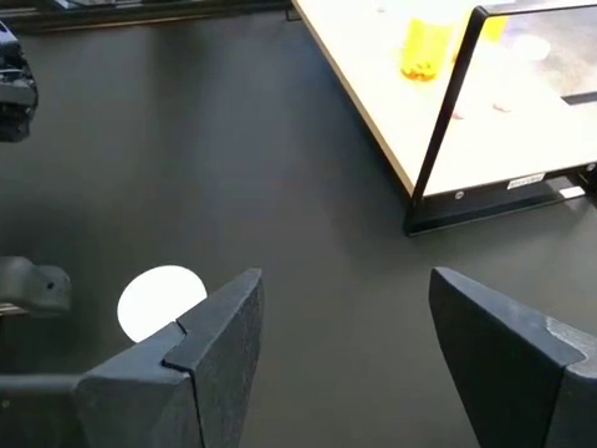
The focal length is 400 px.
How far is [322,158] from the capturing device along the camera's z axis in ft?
1.265

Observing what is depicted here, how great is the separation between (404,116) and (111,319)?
283mm

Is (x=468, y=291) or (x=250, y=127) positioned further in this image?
(x=250, y=127)

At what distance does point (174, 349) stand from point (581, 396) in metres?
0.060

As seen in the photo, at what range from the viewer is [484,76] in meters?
0.394

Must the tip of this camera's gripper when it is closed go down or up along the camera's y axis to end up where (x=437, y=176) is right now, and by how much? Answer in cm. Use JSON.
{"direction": "up", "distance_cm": 5.5}

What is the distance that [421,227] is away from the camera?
0.331 m

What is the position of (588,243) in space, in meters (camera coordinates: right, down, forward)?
(0.243, 0.016, 0.322)

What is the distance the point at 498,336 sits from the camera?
0.073m

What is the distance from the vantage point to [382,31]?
45.5 centimetres

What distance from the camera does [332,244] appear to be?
1.055 feet

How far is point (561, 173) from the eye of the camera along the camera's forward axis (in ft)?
1.054

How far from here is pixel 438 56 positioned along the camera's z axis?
38.1 cm

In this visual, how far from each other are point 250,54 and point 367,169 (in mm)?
244

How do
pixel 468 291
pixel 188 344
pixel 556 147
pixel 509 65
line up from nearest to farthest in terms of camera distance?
1. pixel 188 344
2. pixel 468 291
3. pixel 556 147
4. pixel 509 65

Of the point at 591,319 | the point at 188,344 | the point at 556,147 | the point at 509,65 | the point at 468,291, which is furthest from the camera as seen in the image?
the point at 509,65

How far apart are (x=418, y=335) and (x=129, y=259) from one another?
0.717 feet

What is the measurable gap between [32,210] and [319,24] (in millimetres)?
348

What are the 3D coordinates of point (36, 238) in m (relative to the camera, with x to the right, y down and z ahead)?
(-0.204, 0.011, 0.323)

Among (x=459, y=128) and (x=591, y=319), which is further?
(x=459, y=128)

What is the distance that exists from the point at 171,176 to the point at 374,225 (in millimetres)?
187

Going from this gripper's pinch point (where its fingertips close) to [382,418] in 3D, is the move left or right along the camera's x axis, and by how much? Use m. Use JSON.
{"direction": "right", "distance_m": 0.034}

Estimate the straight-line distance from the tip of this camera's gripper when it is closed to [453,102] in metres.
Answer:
0.171

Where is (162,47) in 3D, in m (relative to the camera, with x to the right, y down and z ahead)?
(-0.171, -0.222, 0.515)

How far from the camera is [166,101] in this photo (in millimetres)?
442

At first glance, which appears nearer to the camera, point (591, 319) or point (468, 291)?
point (468, 291)

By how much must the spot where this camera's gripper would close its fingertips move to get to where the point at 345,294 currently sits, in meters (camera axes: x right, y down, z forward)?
(0.018, 0.033, 0.184)
